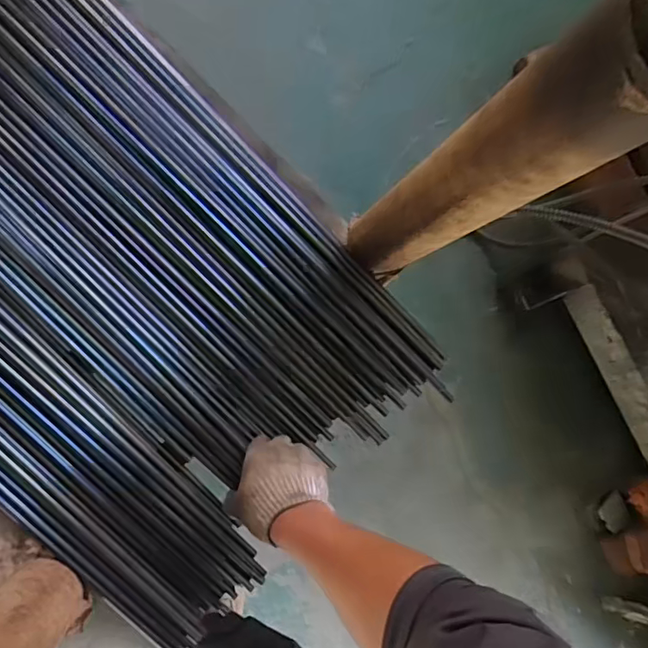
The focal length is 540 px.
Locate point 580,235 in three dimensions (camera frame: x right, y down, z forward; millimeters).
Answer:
(579, -193, 1323)

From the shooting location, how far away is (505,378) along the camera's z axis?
1.536 meters

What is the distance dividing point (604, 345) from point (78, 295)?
1.263 metres

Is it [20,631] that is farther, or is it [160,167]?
[160,167]

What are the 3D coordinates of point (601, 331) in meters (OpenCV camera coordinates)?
(0.683, 0.027, 1.419)

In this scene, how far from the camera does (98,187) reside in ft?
2.272

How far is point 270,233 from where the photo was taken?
72.1 centimetres

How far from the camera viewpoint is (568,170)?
0.404 metres

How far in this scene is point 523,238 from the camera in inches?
55.63

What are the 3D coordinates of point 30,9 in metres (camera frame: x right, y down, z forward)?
(-0.366, -0.385, 0.690)

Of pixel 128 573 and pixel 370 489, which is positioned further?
pixel 370 489

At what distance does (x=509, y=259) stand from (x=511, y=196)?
1.047 metres

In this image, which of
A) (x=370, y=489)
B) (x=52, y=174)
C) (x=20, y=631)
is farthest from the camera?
(x=370, y=489)

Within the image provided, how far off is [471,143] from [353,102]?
3.540 ft

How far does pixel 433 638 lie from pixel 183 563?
0.398 m

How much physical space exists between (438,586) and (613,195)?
131.4 cm

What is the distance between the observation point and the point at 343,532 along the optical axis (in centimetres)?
47.3

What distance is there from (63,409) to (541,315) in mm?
1214

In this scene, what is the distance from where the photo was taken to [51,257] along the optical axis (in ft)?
2.171

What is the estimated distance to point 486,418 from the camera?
155.2cm

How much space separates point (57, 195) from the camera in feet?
2.226

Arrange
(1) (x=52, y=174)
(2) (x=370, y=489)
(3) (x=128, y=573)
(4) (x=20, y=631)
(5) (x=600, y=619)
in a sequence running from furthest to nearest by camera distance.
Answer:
(5) (x=600, y=619) > (2) (x=370, y=489) > (1) (x=52, y=174) > (3) (x=128, y=573) > (4) (x=20, y=631)
